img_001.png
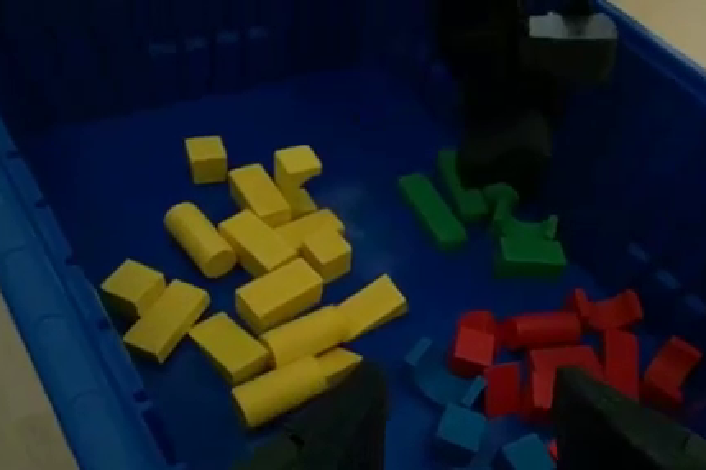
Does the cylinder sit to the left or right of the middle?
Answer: left
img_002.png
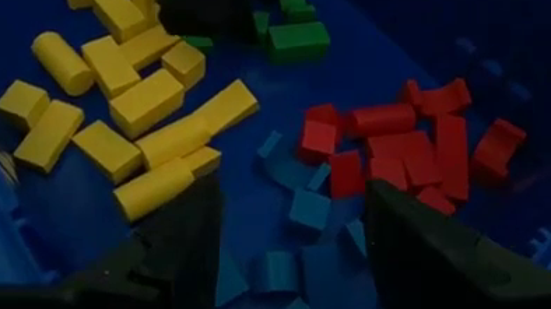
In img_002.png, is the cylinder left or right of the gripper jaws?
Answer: left
